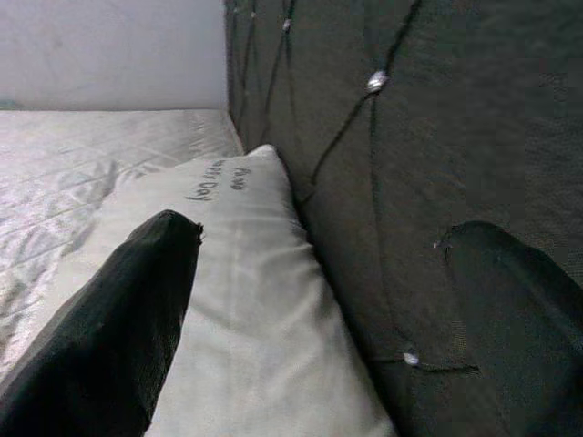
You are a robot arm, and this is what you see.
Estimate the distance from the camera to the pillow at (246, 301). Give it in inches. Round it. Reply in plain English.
12 inches, roughly.

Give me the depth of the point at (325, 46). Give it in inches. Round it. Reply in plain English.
The depth is 16 inches.

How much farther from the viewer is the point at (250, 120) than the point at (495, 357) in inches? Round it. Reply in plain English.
It's 31 inches farther away.

